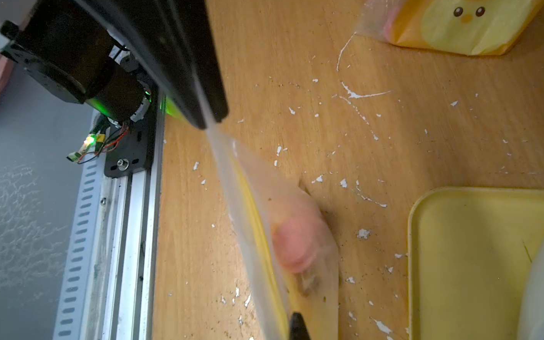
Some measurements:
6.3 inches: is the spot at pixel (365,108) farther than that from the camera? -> Yes.
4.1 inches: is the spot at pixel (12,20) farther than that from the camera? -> Yes.
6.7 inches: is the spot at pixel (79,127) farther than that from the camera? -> Yes.
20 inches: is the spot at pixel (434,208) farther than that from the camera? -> No.
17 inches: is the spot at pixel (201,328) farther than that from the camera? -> No.
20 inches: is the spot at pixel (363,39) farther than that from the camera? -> No.
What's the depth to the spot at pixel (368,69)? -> 11.5 inches.
